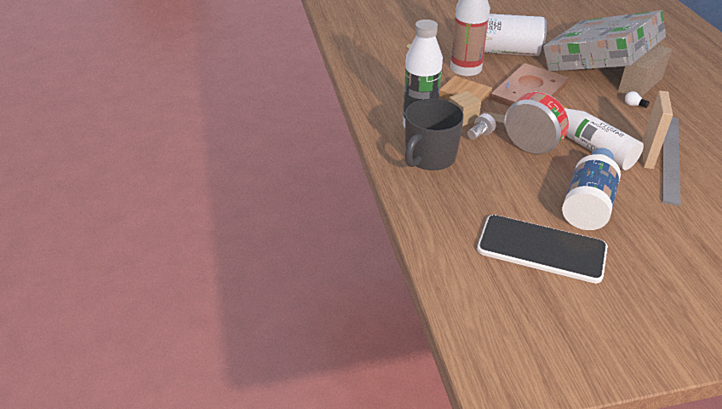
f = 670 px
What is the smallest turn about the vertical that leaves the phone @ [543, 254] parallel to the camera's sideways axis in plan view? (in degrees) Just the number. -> 20
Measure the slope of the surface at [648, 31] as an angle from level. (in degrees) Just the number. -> 65
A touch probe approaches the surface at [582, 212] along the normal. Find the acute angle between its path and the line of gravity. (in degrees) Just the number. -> 90
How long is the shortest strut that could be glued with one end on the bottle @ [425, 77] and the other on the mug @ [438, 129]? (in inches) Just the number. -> 0.6
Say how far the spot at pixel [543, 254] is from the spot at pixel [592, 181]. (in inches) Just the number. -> 4.5
